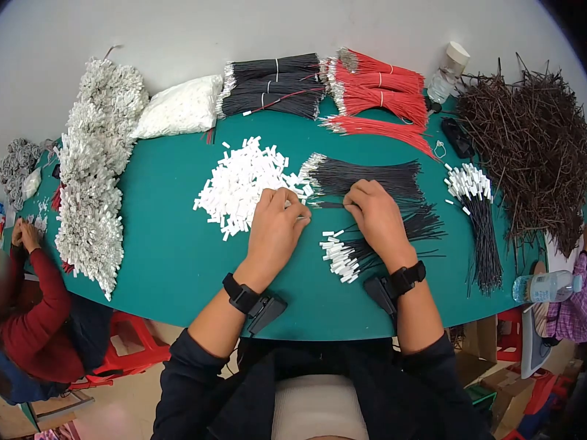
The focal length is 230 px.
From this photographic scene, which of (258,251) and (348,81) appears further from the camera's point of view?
(348,81)

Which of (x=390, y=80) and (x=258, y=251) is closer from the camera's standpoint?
(x=258, y=251)

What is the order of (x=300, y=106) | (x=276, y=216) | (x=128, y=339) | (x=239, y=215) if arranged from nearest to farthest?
(x=276, y=216), (x=239, y=215), (x=300, y=106), (x=128, y=339)

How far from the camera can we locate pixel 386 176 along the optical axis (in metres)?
0.400

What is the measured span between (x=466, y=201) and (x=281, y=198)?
38.2cm

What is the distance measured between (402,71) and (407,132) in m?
0.176

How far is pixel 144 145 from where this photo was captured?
1.494 feet

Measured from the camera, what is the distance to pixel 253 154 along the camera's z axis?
0.425 meters

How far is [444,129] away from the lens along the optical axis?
427 mm

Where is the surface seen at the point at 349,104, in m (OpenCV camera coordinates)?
(0.126, -0.250, 0.433)

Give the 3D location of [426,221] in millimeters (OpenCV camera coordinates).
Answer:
(257, 2, 383)

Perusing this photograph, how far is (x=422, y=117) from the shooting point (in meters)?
0.431

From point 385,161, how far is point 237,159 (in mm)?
296

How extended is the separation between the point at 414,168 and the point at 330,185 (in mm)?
186

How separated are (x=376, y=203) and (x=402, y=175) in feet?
0.480

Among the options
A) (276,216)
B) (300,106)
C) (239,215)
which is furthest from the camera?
(300,106)

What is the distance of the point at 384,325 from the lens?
1.102 ft

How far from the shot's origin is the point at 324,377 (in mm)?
307

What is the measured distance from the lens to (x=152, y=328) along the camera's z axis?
37.31 inches

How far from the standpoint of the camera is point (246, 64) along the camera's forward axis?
1.438ft

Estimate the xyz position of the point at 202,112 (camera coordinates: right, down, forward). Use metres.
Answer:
(-0.191, -0.234, 0.420)

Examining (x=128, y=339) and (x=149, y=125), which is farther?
(x=128, y=339)

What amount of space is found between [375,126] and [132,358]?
1344 millimetres
